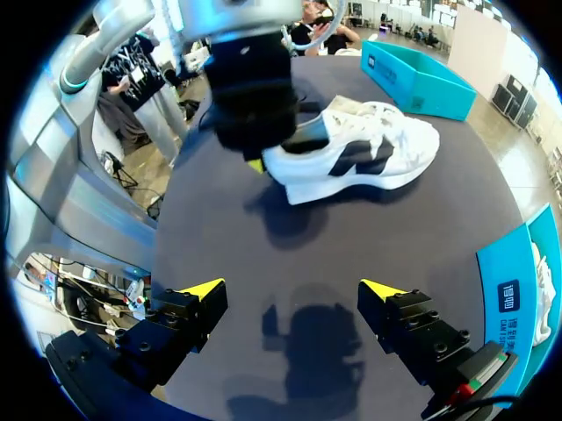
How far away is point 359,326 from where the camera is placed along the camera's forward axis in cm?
21.4

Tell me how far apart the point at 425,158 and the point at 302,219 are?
228 millimetres

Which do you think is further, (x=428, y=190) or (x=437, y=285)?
(x=428, y=190)

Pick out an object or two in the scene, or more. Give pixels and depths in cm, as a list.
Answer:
- white shoe (360, 158): 22.0 cm

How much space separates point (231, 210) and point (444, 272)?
39.2 cm

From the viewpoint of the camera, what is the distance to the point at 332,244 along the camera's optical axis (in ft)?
0.891

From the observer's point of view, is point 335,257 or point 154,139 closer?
point 335,257

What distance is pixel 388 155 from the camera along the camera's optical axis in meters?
0.227

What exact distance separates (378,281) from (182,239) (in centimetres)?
34.7

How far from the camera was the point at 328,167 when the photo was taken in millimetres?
228

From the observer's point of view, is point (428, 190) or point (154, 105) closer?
point (428, 190)

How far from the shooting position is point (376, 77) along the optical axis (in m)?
0.462

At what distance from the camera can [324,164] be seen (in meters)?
0.224

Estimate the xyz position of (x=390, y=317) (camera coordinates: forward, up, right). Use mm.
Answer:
(71, -50, 47)

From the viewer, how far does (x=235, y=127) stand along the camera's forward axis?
4.31 inches

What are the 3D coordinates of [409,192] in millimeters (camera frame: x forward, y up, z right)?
(292, 43, 215)

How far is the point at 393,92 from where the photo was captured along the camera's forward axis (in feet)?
1.319

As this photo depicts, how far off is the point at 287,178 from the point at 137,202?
2024 mm
